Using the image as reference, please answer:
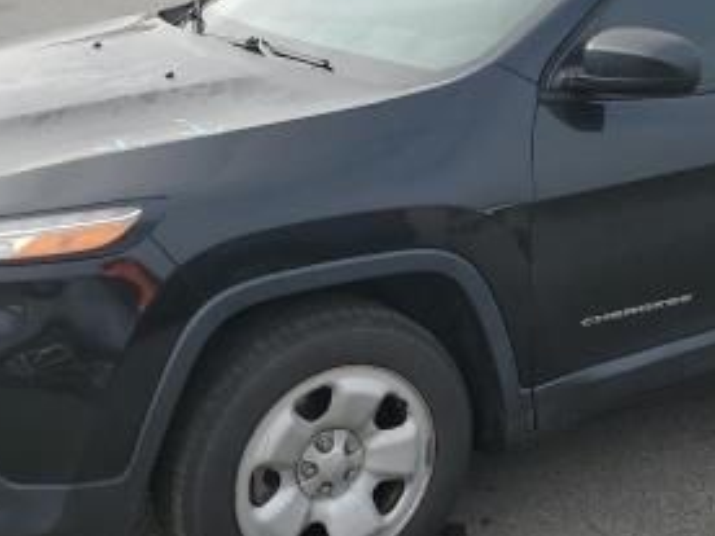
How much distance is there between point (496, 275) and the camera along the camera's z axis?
2.99 meters

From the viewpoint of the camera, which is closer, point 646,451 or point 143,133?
point 143,133

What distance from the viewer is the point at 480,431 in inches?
126

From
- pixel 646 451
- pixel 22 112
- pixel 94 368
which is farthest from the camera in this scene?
pixel 646 451

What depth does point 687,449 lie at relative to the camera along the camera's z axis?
12.5 feet

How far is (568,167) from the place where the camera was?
9.98ft

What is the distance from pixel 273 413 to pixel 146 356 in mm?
325

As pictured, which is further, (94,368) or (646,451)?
(646,451)

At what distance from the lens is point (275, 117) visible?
2.87m

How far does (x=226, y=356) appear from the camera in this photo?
2753mm

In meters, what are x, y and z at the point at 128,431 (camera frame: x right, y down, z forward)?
(-0.47, 0.33, 2.64)

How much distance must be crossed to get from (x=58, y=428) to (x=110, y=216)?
44cm

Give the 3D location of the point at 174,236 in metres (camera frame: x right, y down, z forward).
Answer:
(-0.37, -0.06, 2.61)

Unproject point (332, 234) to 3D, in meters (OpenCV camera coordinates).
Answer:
(-0.05, -0.07, 2.76)

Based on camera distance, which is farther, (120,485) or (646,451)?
(646,451)

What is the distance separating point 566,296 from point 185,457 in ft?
3.33

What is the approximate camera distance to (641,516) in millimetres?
3421

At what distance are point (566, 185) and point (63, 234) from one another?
1.19 metres

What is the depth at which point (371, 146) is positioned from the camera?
9.32 feet

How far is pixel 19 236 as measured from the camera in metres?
2.56

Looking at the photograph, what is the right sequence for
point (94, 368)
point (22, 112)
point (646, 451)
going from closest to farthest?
1. point (94, 368)
2. point (22, 112)
3. point (646, 451)

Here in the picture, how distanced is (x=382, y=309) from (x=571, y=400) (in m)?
0.63

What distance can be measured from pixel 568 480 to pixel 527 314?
2.51 ft
